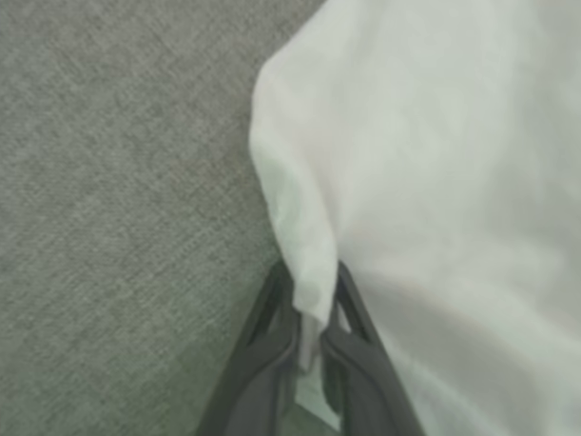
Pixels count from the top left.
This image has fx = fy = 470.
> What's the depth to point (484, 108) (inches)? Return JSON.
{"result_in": 3.5}
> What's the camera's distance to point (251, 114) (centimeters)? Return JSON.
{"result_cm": 8.4}
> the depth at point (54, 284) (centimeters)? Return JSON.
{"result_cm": 8.5}
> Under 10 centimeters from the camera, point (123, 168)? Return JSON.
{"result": true}
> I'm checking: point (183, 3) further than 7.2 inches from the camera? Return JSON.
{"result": false}
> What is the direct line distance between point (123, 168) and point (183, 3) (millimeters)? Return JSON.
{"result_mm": 32}
